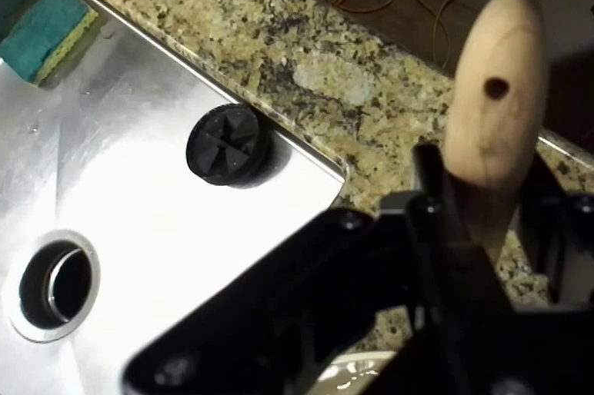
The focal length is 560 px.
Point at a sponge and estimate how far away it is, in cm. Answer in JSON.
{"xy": [48, 34], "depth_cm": 65.4}
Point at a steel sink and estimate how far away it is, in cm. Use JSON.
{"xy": [135, 215], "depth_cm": 59.1}
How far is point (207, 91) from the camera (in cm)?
60.4
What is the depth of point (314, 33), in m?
0.408
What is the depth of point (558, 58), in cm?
122.4
